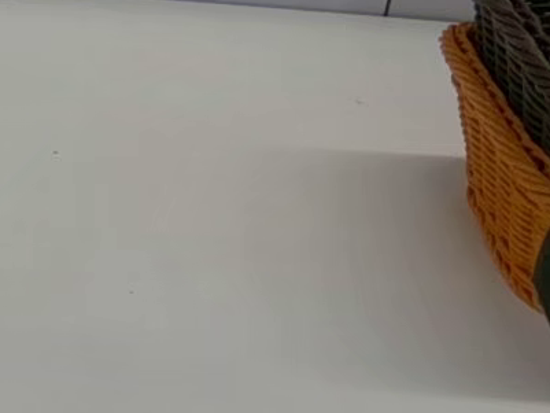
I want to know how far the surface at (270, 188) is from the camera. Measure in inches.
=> roughly 20.6 in
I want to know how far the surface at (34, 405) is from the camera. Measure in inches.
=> roughly 14.0 in
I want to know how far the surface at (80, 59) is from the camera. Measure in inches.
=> roughly 24.5 in
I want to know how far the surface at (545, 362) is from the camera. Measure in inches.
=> roughly 17.1 in
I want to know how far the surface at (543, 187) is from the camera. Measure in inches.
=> roughly 15.9 in
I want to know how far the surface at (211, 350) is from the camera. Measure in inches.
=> roughly 15.8 in
